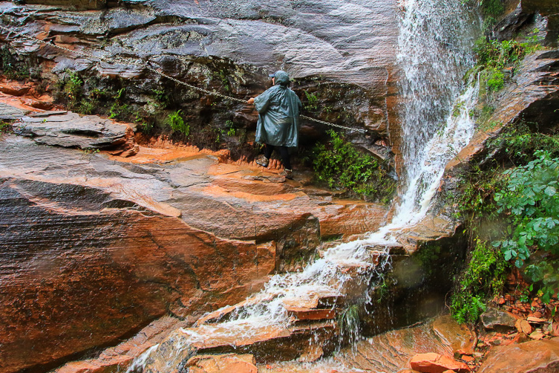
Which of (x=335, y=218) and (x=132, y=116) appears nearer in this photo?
(x=335, y=218)

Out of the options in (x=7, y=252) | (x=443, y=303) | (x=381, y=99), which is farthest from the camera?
(x=381, y=99)

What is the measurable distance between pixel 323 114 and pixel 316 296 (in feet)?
11.9

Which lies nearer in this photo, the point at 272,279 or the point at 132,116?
the point at 272,279

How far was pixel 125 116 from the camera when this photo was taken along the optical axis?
24.6 ft

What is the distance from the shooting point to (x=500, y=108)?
20.7ft

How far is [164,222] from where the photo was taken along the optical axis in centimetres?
531

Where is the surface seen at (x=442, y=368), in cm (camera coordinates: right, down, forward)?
(180, 201, 442)

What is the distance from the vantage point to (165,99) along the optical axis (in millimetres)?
7605

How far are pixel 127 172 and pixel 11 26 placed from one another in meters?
4.82

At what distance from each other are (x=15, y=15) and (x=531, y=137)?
9902 mm

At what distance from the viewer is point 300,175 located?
7565 mm

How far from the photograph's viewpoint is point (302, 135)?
7612mm

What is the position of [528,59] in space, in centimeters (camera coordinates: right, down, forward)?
(421, -216, 655)

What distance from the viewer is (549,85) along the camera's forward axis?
19.6 ft

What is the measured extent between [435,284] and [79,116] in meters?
6.37

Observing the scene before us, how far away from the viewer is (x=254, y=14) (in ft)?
26.9

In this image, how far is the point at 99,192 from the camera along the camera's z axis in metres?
5.25

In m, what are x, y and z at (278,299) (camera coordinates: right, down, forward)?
(-0.02, 1.50, 5.26)

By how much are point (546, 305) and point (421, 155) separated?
315cm

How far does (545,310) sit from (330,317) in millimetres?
2645

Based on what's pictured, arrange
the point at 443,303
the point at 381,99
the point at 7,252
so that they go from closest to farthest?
the point at 7,252, the point at 443,303, the point at 381,99

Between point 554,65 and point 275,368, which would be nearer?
point 275,368
